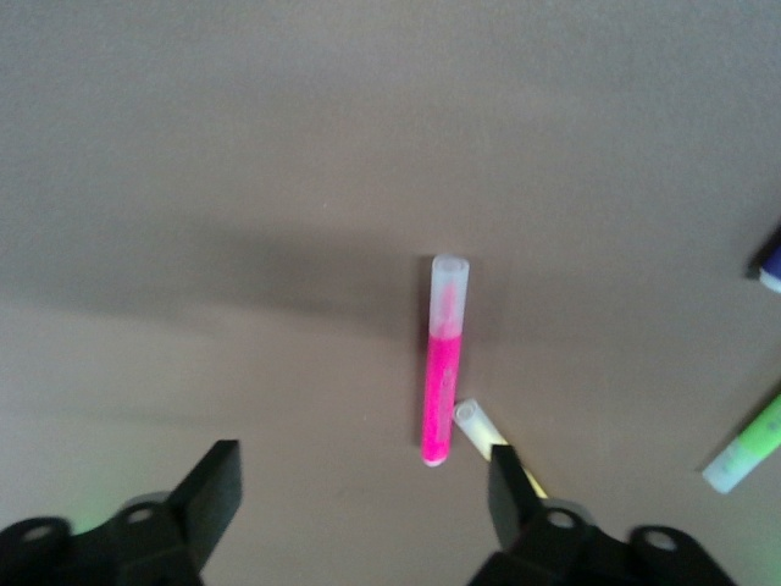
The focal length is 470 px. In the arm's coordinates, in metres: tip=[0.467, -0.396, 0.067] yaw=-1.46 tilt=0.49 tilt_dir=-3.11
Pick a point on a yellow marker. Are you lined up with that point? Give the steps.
Yellow marker: pixel (478, 429)
Spot straight below the gripper: (378, 337)
Offset right in the image ≈ 0.054 m
Offset up in the image ≈ -0.064 m
Image right, in the arm's axes = (cos(yaw), sin(yaw)) = (cos(-1.46), sin(-1.46)) = (0.111, -0.994)
Image up, in the arm's axes = (-sin(yaw), cos(yaw)) = (0.994, 0.111)
Move = offset right × image right + offset up × image up = 0.054 × (0.111, -0.994) + (-0.064) × (0.994, 0.111) = (-0.058, -0.061) m
Target = tip + move = (0.467, -0.396) + (-0.058, -0.061) = (0.409, -0.457) m
Distance to move = √((-0.058)² + (-0.061)²) = 0.084 m
Lined up (within 0.02 m)? 0.084 ≥ 0.02, so no
